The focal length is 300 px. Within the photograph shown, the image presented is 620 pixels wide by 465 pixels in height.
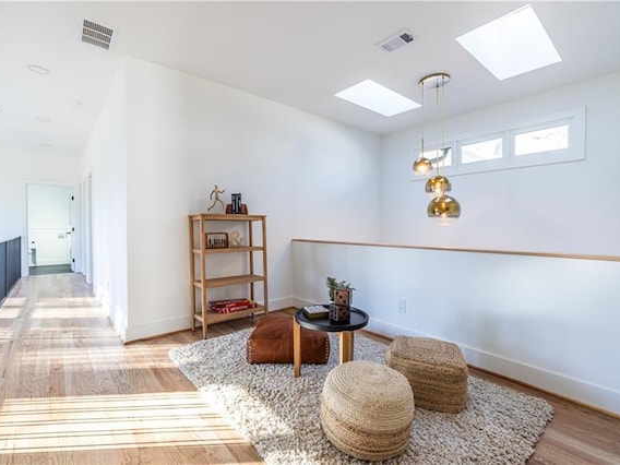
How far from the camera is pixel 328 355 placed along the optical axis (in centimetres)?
255

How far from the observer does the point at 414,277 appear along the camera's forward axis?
3.04m

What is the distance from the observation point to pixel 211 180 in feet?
11.8

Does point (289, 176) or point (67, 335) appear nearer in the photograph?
point (67, 335)

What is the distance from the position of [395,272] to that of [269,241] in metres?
1.79

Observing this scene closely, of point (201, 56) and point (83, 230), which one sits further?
point (83, 230)

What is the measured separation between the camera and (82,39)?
2.68m

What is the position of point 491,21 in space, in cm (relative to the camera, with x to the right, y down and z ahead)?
(153, -178, 261)

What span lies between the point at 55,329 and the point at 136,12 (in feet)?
11.0

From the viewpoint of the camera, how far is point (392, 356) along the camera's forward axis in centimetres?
207

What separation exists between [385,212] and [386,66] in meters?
3.06

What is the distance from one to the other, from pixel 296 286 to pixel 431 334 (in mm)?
2023

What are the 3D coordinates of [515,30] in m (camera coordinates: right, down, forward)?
(1.96, -1.93, 2.96)

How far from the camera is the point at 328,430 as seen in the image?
164 centimetres

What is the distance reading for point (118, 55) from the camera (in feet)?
9.69

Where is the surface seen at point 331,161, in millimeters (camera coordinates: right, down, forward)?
(346, -1186, 5056)

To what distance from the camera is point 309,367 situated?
2.51m

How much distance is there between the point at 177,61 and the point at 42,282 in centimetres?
565

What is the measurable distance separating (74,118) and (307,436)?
5.39m

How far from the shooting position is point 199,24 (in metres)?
2.55

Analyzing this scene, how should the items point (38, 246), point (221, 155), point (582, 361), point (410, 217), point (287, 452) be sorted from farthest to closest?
point (38, 246) → point (410, 217) → point (221, 155) → point (582, 361) → point (287, 452)

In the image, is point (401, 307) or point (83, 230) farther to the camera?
point (83, 230)

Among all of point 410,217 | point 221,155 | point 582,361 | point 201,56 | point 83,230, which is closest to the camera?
point 582,361
